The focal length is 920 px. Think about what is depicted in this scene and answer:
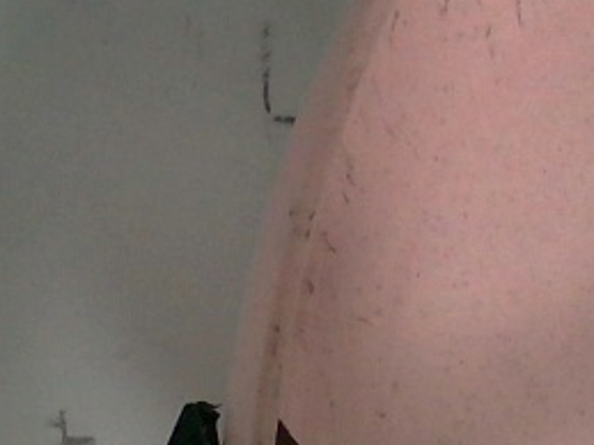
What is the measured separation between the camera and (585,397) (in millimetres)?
156

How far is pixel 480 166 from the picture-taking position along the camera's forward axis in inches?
5.71

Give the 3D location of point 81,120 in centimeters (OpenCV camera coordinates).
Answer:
(-5.6, -2.7, 23.3)

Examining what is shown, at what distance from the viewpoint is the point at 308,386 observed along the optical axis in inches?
4.89

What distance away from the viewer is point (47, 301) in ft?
0.72

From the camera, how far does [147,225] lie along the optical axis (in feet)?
0.77

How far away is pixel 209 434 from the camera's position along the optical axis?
0.299ft

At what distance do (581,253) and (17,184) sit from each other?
0.436 ft

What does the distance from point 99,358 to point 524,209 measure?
11.5cm

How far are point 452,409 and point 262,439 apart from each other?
0.06 meters

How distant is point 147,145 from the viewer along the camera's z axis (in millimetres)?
238

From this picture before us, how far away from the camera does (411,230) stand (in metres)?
0.14

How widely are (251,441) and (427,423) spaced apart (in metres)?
0.05

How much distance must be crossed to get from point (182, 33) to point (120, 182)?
46 millimetres

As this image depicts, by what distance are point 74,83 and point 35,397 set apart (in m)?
0.08

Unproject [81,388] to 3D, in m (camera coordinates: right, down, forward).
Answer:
(-0.053, 0.041, 0.219)

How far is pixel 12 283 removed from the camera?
0.713 ft

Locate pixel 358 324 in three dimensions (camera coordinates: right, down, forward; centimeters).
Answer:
(0.8, 1.4, 13.0)
